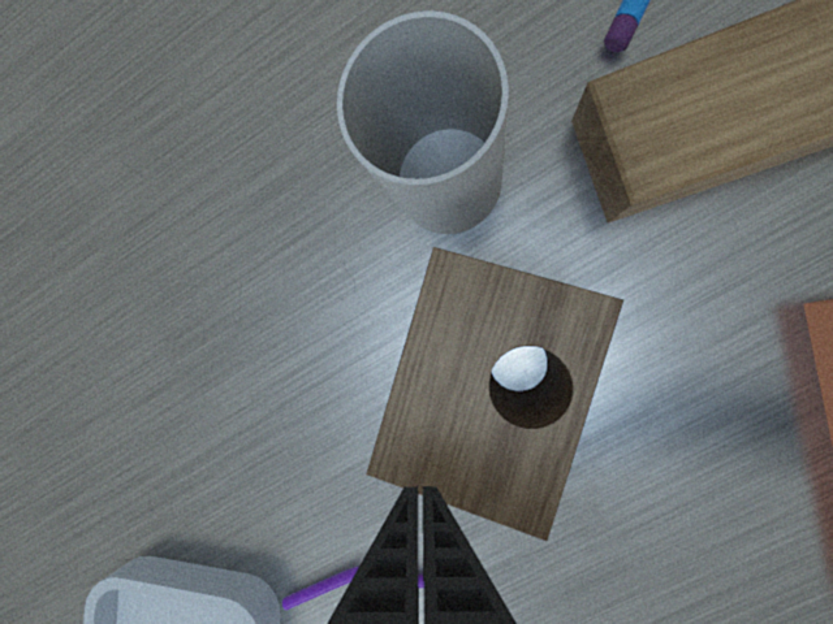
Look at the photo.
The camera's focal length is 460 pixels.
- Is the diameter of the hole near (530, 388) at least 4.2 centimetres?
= No
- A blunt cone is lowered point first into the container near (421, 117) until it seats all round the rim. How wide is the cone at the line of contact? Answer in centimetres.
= 4.6
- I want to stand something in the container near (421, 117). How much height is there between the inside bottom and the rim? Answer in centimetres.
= 8.1
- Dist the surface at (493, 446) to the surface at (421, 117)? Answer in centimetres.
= 13.4
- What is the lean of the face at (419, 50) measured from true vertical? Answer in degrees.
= 0
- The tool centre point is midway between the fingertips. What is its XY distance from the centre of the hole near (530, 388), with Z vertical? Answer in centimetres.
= 3.7
